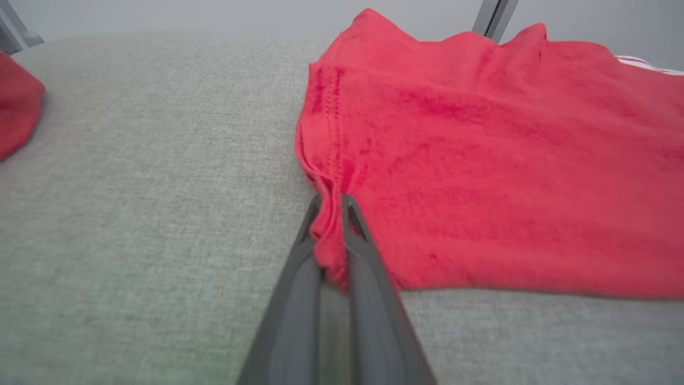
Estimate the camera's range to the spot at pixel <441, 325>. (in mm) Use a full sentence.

The spot at pixel <441, 325> is at a depth of 80 mm.

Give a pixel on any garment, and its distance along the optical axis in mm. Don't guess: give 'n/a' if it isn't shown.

<481, 160>, 120 mm

